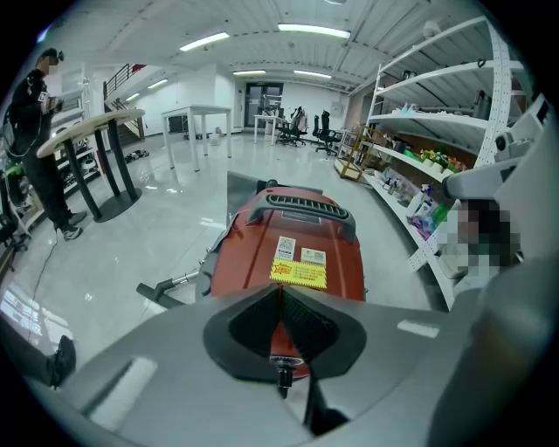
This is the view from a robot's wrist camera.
* **the spot at pixel (161, 281) vs the spot at pixel (312, 205) nearer:** the spot at pixel (312, 205)
* **distance from the spot at pixel (380, 286) to the spot at pixel (197, 126):** 640 cm
* **sensor-to-spot at pixel (243, 164) distance:** 172 cm
* **true distance the spot at pixel (247, 267) to the spot at pixel (378, 231):** 116 cm
* **Euclidean the spot at pixel (312, 205)–the spot at pixel (161, 281):** 70 cm
* **depth diff the spot at pixel (197, 126) - the spot at pixel (380, 286):** 340 cm
* **greater camera distance (the spot at pixel (378, 231), the spot at pixel (247, 267)):** the spot at pixel (378, 231)
